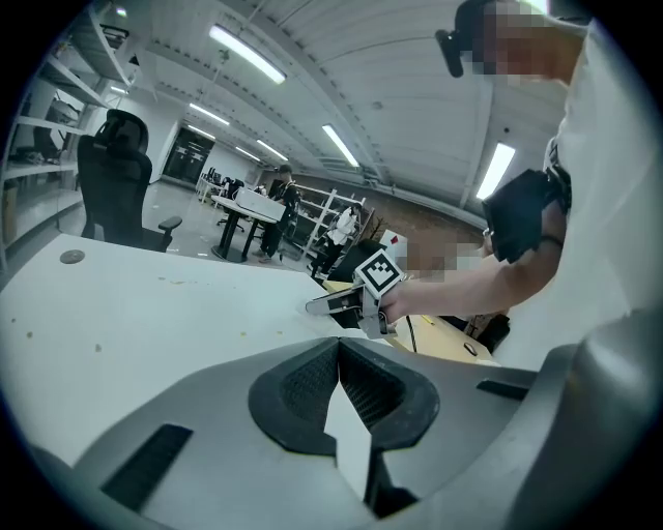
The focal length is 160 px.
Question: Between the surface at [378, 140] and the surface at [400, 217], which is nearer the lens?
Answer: the surface at [378, 140]

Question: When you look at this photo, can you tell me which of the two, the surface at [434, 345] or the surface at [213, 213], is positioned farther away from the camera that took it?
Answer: the surface at [213, 213]

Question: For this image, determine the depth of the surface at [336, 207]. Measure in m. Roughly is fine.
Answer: about 4.1 metres

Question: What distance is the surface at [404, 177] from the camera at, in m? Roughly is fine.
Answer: about 3.2 metres

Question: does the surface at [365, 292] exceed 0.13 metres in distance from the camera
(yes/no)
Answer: yes

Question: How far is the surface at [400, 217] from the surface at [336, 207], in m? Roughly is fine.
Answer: about 1.7 metres

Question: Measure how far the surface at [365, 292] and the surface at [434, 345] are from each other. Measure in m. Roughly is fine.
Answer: about 0.5 metres

